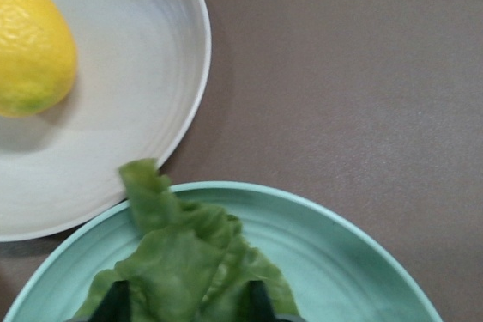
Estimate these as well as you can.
Project the centers of the bunched lettuce at pixel x=188, y=283 and the lemon at pixel x=3, y=42 onto the image's horizontal axis. Which end of the resulting interval, right or left, comes from the lemon at pixel x=3, y=42? left
For the quickest grab of the beige plate at pixel x=140, y=94, should the gripper parked at the left or right edge of the picture be used? left
In a horizontally flipped copy of this image, which side of the lemon at pixel x=3, y=42 would the bunched lettuce at pixel x=188, y=283 be on, right or left? left
